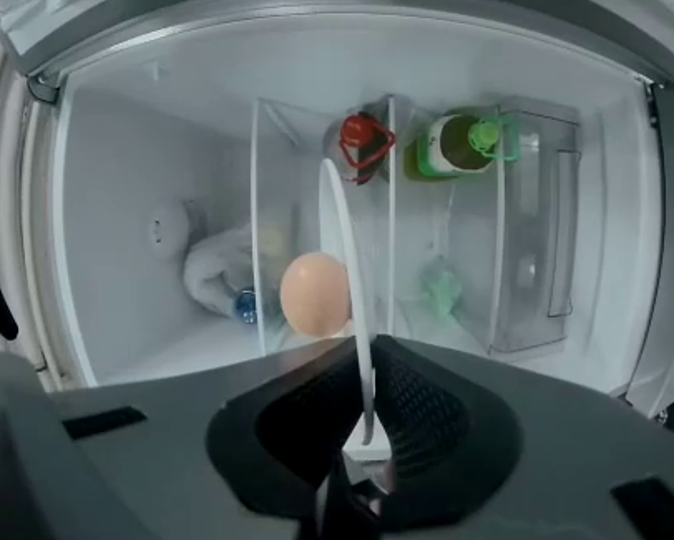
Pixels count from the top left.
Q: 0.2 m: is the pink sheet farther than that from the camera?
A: not in frame
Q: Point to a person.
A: no person in view
Q: egg visible?
A: yes
